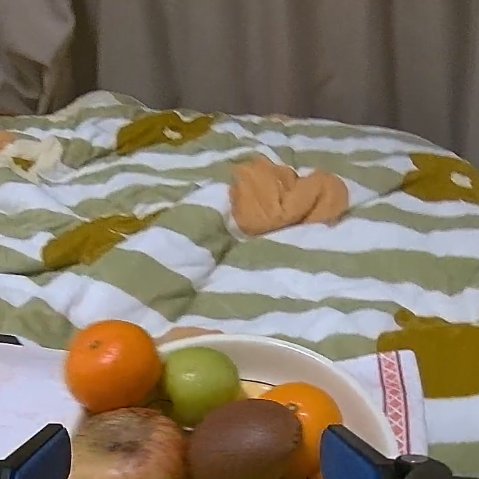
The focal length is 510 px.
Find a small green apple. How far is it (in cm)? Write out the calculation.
Position in the image: (200, 386)
Edge pixels: (163, 395), (237, 371)
Size in pixels = √((237 - 163)² + (395 - 371)²) = 78 px
True size ≈ 4.7 cm
Distance = focal length × true size / size in pixels = 510 × 4.7 / 78 = 30.7 cm
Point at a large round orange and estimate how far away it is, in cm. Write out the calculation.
Position in the image: (114, 366)
Edge pixels: (63, 373), (160, 357)
Size in pixels = √((160 - 63)² + (373 - 357)²) = 98 px
True size ≈ 5.8 cm
Distance = focal length × true size / size in pixels = 510 × 5.8 / 98 = 30.2 cm
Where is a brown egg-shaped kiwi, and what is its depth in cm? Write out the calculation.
Position in the image: (243, 446)
Edge pixels: (189, 466), (301, 424)
Size in pixels = √((301 - 189)² + (466 - 424)²) = 120 px
True size ≈ 6.0 cm
Distance = focal length × true size / size in pixels = 510 × 6.0 / 120 = 25.5 cm
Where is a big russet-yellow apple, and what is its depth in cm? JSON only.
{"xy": [129, 471], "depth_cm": 24.0}
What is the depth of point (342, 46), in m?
1.151
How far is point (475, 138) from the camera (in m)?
1.101
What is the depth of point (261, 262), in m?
0.783
